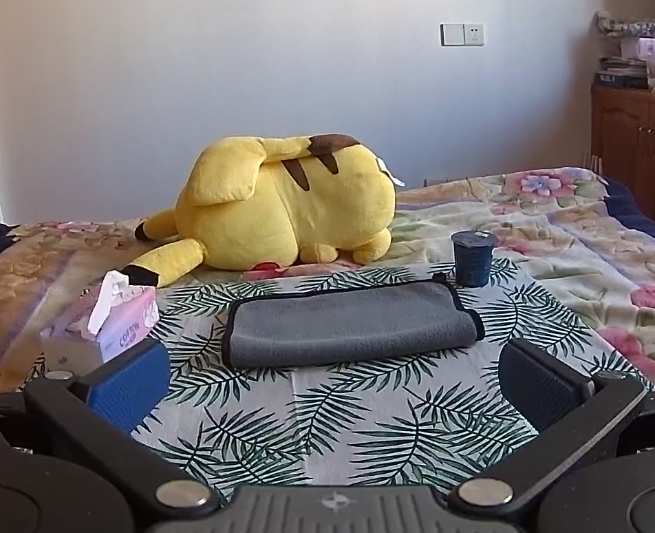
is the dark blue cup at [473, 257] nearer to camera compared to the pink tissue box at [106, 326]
No.

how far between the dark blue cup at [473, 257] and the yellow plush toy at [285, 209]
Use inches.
Best guess: 12.7 inches.

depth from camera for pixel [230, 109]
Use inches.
The camera is 68.4 inches from pixel [230, 109].

